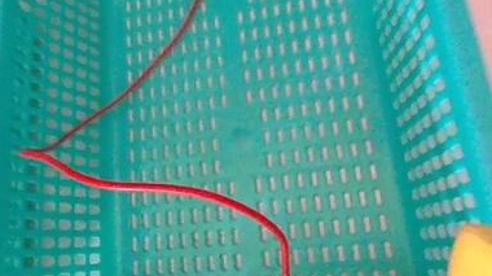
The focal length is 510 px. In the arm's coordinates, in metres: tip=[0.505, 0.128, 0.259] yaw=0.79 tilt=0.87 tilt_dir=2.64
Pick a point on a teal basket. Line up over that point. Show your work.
Teal basket: pixel (321, 96)
Spot straight below the gripper: (321, 256)
Offset right in the picture: about 0.008 m
Offset up in the picture: about 0.100 m
Picture right, in the arm's axes = (cos(yaw), sin(yaw)) = (cos(0.79), sin(0.79)) = (0.704, 0.710)
Picture up, in the arm's axes = (-sin(yaw), cos(yaw)) = (-0.710, 0.704)
Move = offset right * picture right + offset up * picture up = 0.008 * (0.704, 0.710) + 0.100 * (-0.710, 0.704) = (-0.065, 0.076) m
Goal = tip + move = (0.505, 0.128) + (-0.065, 0.076) = (0.440, 0.204) m
Distance to move = sqrt((-0.065)^2 + 0.076^2) = 0.100 m
Lined up to begin with (within 0.02 m)? 0.100 >= 0.02, so no
